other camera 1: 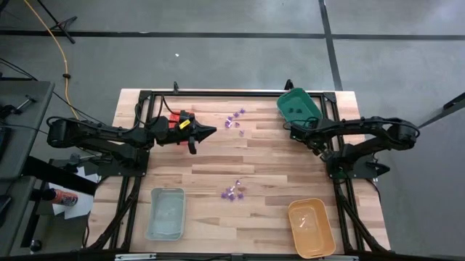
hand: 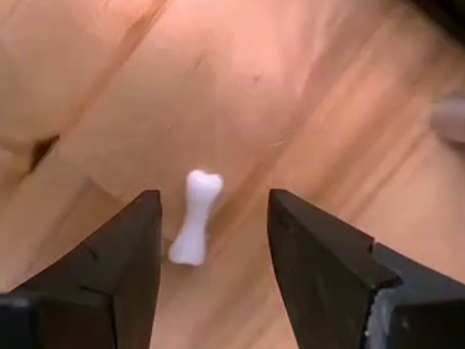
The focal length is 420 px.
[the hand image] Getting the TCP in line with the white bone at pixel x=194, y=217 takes 0.007 metres to the left and 0.004 metres down.
